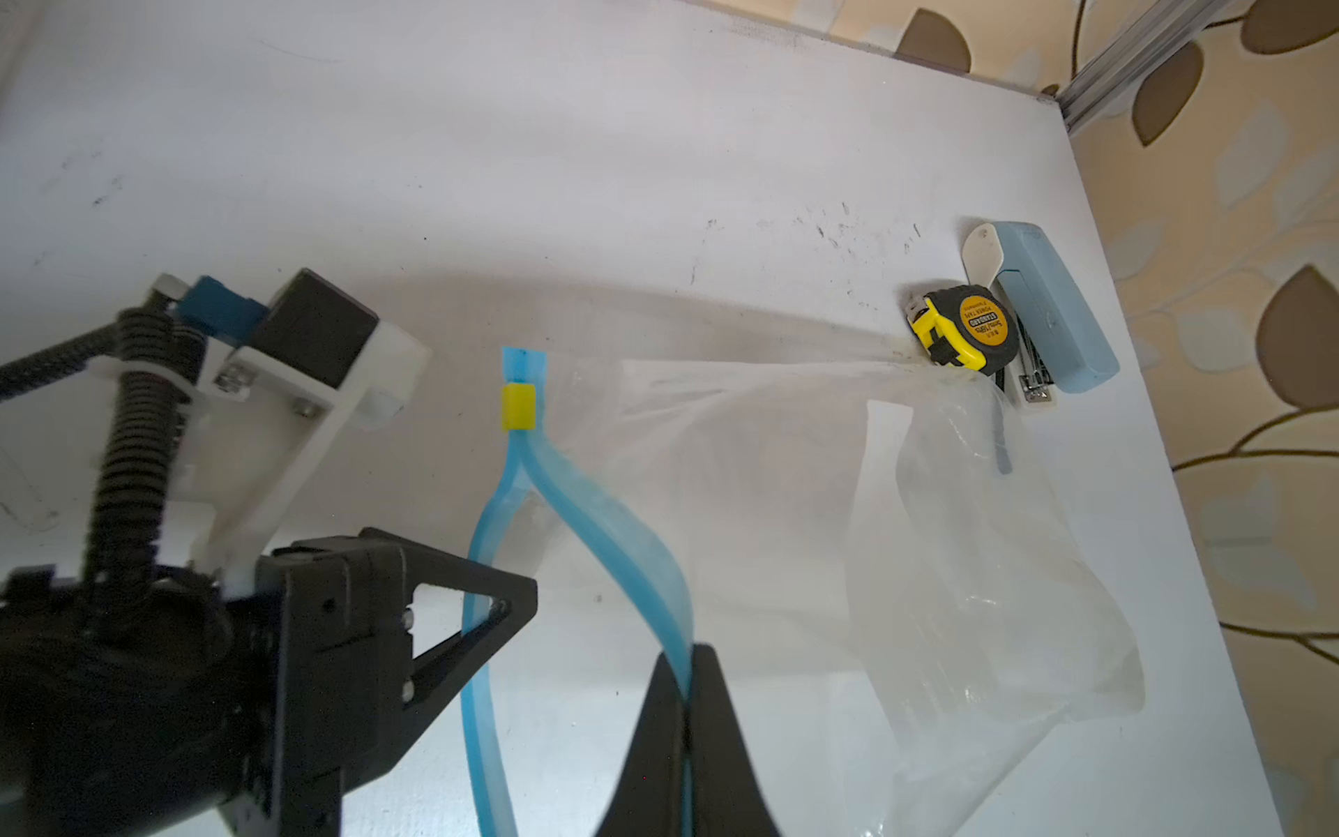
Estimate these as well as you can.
How wide does the hand have to open to take the yellow-and-black tape measure (cm)? Roughly is fine.
Answer: The true width of the yellow-and-black tape measure is 7 cm.
